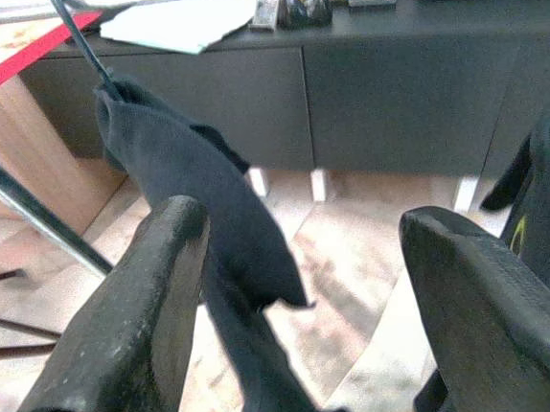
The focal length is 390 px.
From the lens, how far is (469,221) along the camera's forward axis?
84mm

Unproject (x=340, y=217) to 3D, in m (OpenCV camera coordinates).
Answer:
(0.190, 0.032, 1.124)

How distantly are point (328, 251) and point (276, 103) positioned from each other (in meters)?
0.420

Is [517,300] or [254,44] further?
[254,44]

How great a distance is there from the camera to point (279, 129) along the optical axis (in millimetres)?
920

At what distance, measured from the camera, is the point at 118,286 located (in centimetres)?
6.4

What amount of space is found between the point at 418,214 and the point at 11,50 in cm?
51.2

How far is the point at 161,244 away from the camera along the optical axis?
73mm

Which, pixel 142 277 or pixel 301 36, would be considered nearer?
pixel 142 277

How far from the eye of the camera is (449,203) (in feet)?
3.616

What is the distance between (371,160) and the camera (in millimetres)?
908

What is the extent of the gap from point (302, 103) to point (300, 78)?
5.8 centimetres

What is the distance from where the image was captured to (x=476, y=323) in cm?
6.8

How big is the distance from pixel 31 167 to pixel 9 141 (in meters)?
0.091

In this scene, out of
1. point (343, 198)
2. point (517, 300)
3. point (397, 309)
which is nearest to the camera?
point (517, 300)

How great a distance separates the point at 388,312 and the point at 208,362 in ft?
1.406

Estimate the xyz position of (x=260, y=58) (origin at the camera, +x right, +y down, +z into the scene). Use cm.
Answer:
(-3.1, -30.9, 80.8)

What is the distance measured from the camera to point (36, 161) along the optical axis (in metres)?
1.078

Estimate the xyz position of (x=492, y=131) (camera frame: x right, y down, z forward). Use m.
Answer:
(0.443, -0.151, 0.777)

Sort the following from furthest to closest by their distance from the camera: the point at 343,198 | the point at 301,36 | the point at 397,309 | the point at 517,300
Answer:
the point at 343,198 → the point at 397,309 → the point at 301,36 → the point at 517,300

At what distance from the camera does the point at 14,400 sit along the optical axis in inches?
33.82

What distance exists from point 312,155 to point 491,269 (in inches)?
35.01
